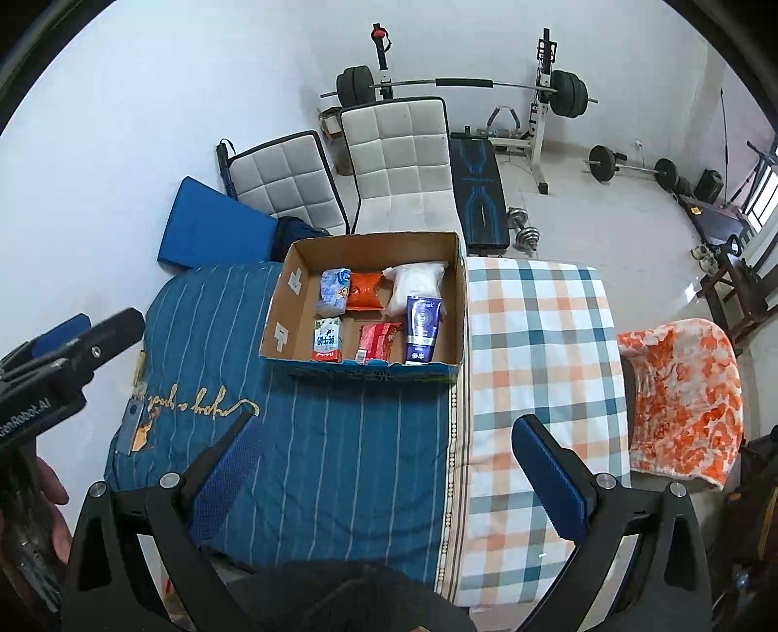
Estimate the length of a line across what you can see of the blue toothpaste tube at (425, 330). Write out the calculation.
True span ≈ 5.4 cm
Edge pixels: (407, 330), (437, 330)
Span in the image = 437 - 407 = 30 px
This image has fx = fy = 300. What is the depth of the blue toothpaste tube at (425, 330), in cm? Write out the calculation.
Depth = focal length × true span / span in the image = 300 × 5.4 / 30 = 54.0 cm
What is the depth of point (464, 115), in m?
1.750
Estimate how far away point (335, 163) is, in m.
2.069
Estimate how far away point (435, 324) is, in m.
0.541
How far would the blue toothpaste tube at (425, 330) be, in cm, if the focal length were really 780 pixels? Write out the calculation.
Depth = focal length × true span / span in the image = 780 × 5.4 / 30 = 140.4 cm
